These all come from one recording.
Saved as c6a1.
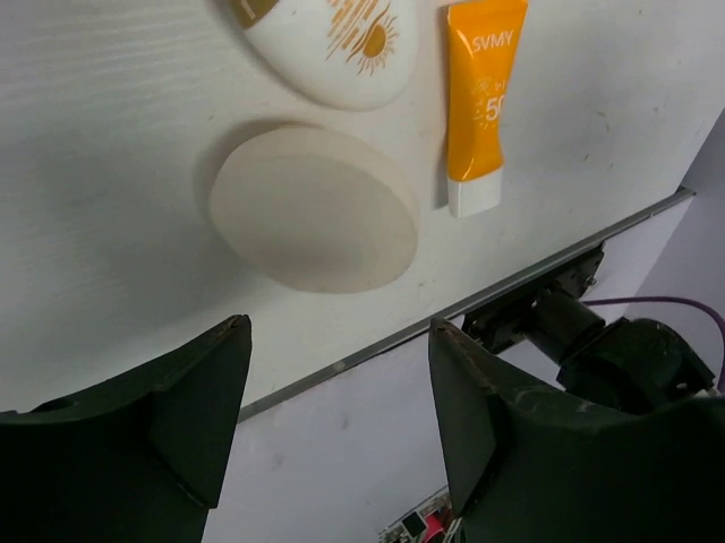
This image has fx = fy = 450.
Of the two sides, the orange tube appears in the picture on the right.
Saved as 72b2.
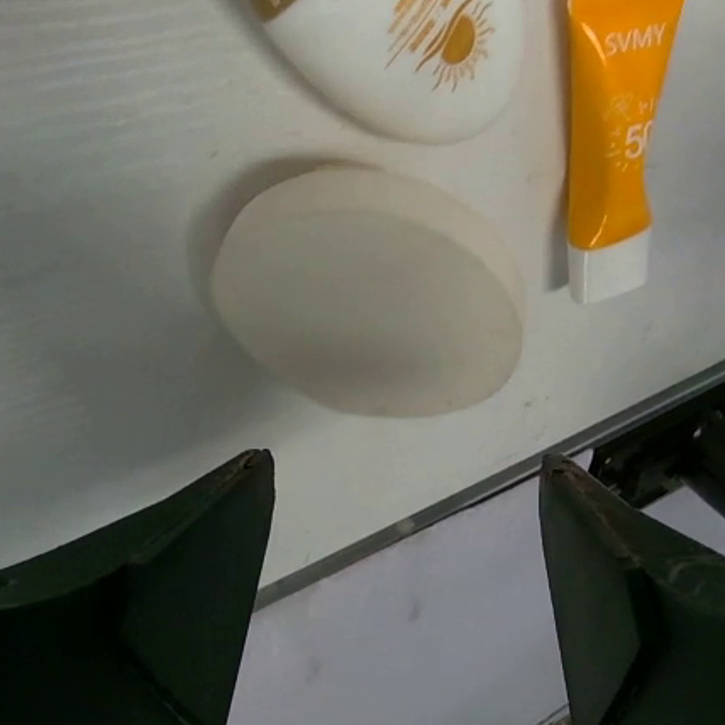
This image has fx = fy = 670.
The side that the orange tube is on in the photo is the right.
